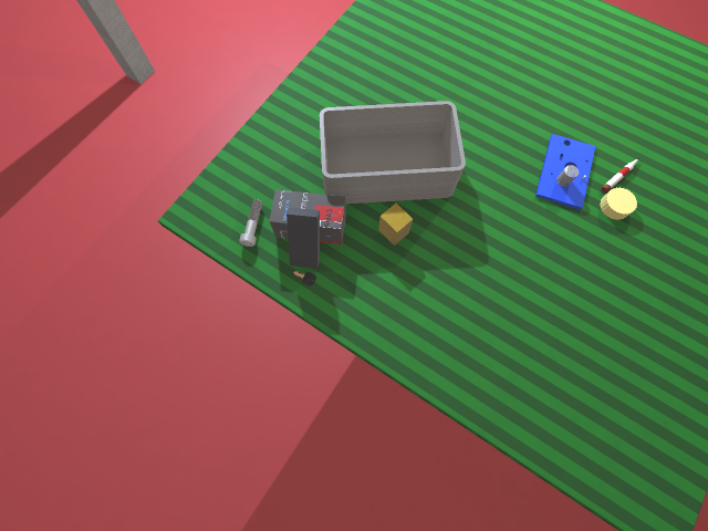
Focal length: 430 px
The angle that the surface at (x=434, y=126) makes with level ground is 90 degrees.
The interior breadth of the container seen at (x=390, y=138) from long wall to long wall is 14.5 cm.
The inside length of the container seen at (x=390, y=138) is 25.6 cm.
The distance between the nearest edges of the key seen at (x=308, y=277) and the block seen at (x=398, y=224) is 16.0 cm.
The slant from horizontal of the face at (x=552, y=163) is 1 degree.
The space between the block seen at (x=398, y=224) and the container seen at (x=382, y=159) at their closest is 3.9 cm.
